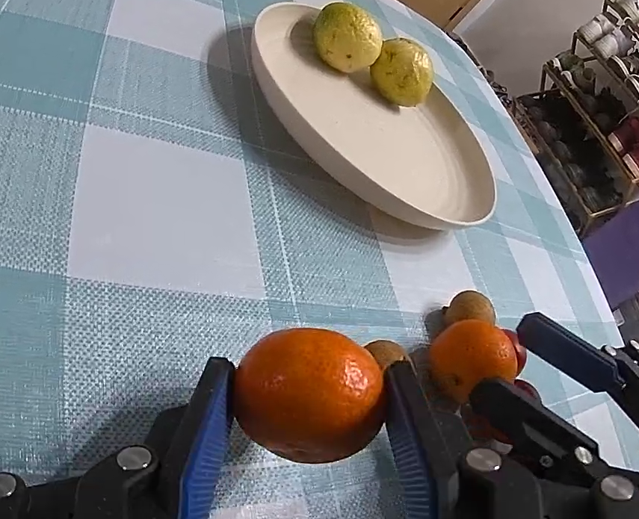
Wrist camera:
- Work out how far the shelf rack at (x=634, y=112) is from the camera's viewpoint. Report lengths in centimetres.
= 135.8
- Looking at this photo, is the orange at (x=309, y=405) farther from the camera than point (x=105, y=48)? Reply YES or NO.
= NO
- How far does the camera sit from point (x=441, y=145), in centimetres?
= 34.6
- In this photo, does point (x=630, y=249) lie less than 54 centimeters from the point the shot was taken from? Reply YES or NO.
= NO
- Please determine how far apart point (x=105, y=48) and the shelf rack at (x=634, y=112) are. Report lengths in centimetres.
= 178.7
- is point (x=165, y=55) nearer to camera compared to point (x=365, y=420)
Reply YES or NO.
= NO
